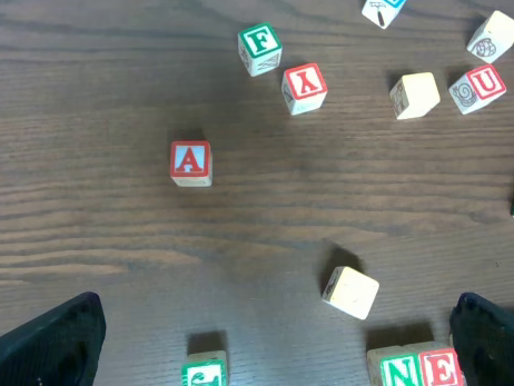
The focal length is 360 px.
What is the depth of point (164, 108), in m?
0.327
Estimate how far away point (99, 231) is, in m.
0.296
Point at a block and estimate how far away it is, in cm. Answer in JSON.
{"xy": [353, 287], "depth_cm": 27.3}
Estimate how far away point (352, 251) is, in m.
0.310
